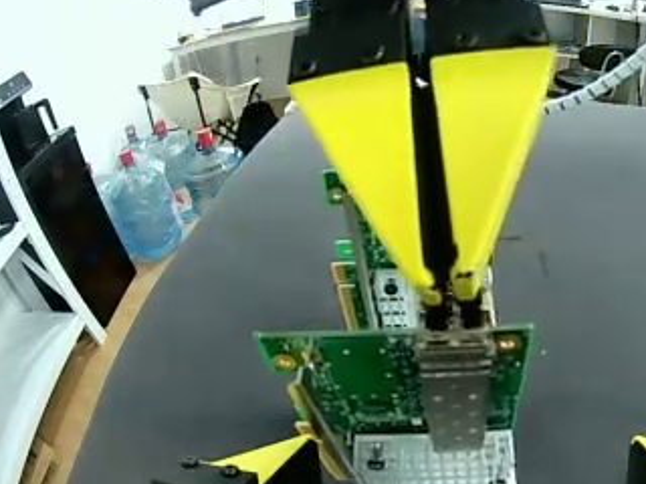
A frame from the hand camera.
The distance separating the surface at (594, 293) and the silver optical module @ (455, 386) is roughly 247 mm.
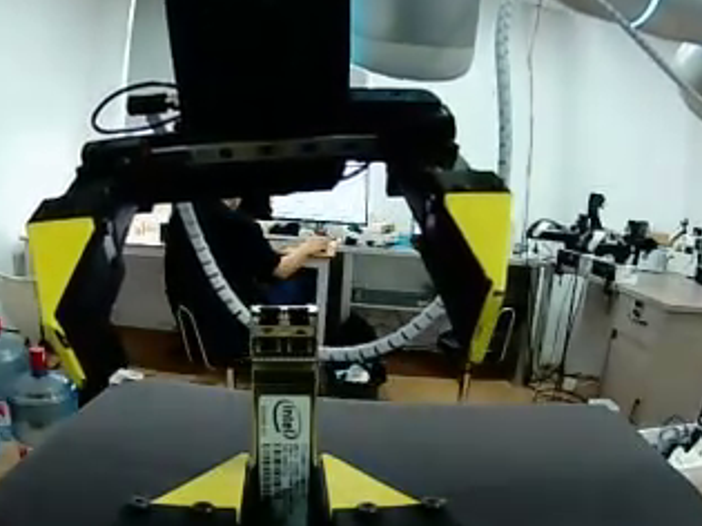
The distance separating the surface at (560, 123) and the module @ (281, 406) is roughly 3202 mm.
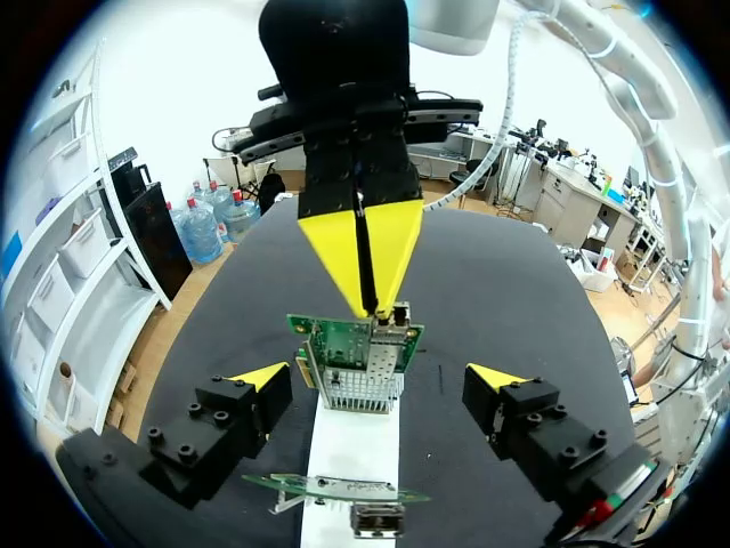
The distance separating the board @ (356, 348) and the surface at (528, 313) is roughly 313 mm.
